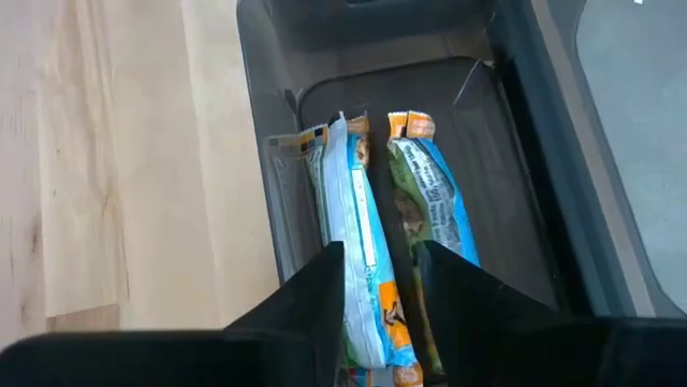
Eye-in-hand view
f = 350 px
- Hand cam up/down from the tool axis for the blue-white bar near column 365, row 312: down
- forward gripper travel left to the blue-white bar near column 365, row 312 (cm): 2.8
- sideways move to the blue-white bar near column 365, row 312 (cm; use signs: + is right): -0.3
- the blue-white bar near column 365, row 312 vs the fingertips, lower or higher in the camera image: lower
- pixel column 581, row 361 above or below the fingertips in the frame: below
